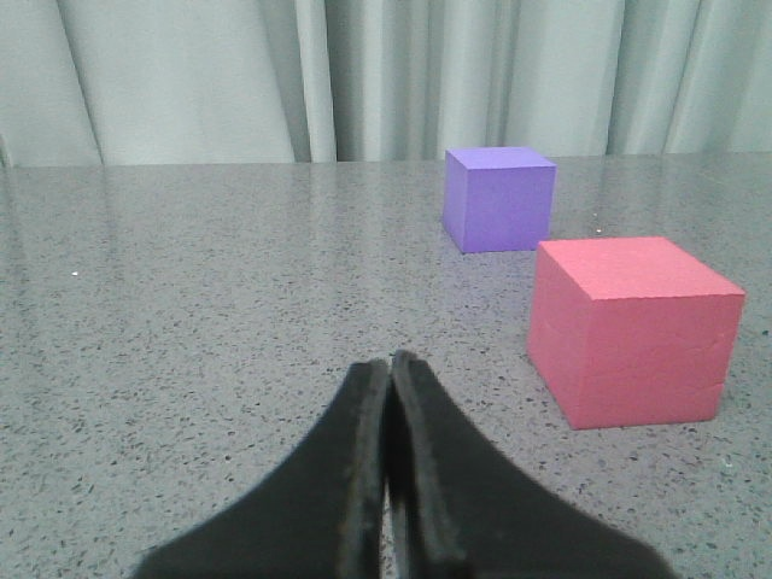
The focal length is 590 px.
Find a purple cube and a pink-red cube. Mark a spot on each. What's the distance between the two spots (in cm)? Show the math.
Purple cube: pixel (497, 186), depth ~ 39.0 cm
Pink-red cube: pixel (631, 337), depth ~ 22.4 cm
Difference across the image ~ 8.1 cm
Depth difference = 39.0 - 22.4 = 16.6 cm
Total distance = sqrt(difference across the image**2 + depth difference**2) = sqrt(8.1**2 + 16.6**2) = 18.5 cm
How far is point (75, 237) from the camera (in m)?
0.434
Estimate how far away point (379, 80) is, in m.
0.616
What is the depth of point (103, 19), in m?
0.563
